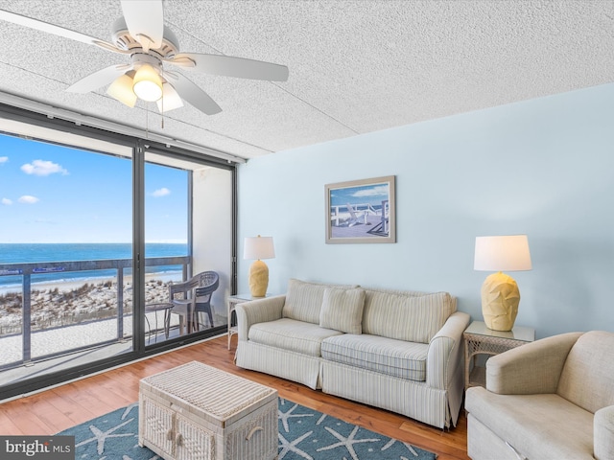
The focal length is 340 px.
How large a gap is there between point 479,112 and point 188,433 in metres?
3.22

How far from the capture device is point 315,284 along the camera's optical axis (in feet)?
12.2

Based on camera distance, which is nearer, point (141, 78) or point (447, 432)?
point (141, 78)

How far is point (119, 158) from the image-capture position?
355 cm

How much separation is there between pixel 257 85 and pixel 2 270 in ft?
8.33

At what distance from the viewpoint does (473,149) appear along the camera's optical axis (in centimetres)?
300

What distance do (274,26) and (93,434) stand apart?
109 inches

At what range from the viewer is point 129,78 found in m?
1.71

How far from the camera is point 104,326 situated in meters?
3.43

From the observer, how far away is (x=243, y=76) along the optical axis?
62.7 inches

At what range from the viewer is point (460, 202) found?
3.05 meters

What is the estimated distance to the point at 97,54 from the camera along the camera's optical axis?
6.72 ft

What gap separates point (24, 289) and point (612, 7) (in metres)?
4.36

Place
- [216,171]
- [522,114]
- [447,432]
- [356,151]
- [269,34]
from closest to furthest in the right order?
1. [269,34]
2. [447,432]
3. [522,114]
4. [356,151]
5. [216,171]

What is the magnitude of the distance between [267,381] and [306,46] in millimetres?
2739

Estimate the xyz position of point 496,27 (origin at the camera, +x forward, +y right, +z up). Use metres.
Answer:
(1.78, 0.99, 1.06)

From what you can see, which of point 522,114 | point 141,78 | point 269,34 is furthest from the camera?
point 522,114

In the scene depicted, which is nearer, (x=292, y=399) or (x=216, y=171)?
(x=292, y=399)

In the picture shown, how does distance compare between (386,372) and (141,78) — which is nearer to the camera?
(141,78)

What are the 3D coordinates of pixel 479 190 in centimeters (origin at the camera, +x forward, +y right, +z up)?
(296, 149, 35)

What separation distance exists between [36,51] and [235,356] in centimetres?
300

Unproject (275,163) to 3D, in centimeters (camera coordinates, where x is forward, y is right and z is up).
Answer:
(440, -40, 86)

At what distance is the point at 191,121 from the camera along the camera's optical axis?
3236 millimetres
